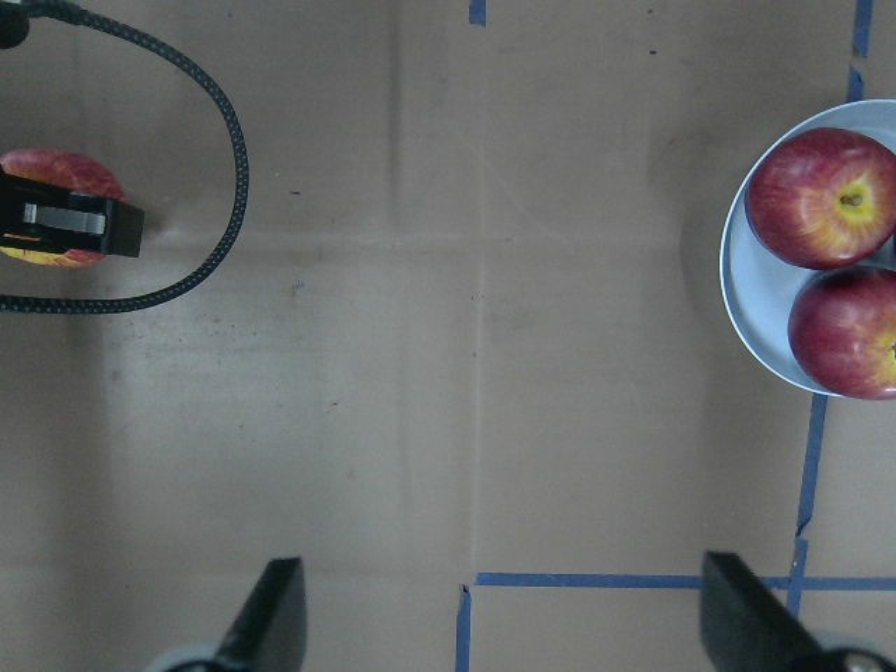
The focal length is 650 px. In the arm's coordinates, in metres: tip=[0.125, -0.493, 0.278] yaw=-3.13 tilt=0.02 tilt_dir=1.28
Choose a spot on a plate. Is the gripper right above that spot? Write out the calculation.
Plate: pixel (760, 286)
Where the gripper would land: (474, 376)
Offset right in the picture ≈ 0.180 m
Offset up in the picture ≈ 0.057 m
Picture right, in the arm's axes = (cos(yaw), sin(yaw)) = (cos(-3.13), sin(-3.13)) = (-1.000, -0.012)
Picture up, in the arm's axes = (-sin(yaw), cos(yaw)) = (0.012, -1.000)
Move = offset right × picture right + offset up × picture up = 0.180 × (-1.000, -0.012) + 0.057 × (0.012, -1.000) = (-0.179, -0.059) m
Target = tip + move = (0.125, -0.493) + (-0.179, -0.059) = (-0.054, -0.552) m
Distance to move = √((-0.179)² + (-0.059)²) = 0.188 m
Lined up (within 0.02 m)? 0.188 ≥ 0.02, so no
